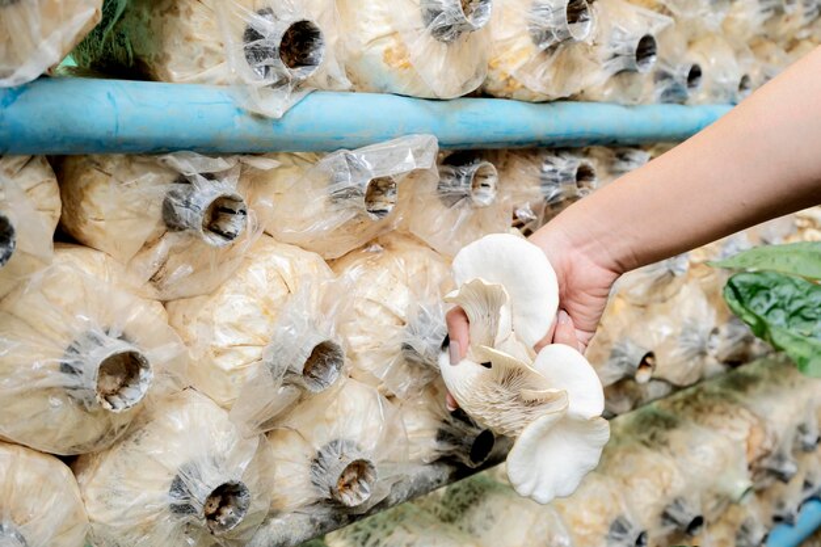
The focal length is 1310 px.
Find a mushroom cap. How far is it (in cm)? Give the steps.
Pixel: (514, 280)
Edge pixels: (478, 242), (552, 322)
Apparent size = √((552 - 478)² + (322 - 242)²) = 109 px
Actual size ≈ 7.0 cm
Distance = focal length · actual size / apparent size = 1310 · 7.0 / 109 = 84.1 cm
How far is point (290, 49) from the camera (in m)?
0.81
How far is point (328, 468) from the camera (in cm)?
86.1
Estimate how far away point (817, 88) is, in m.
0.78
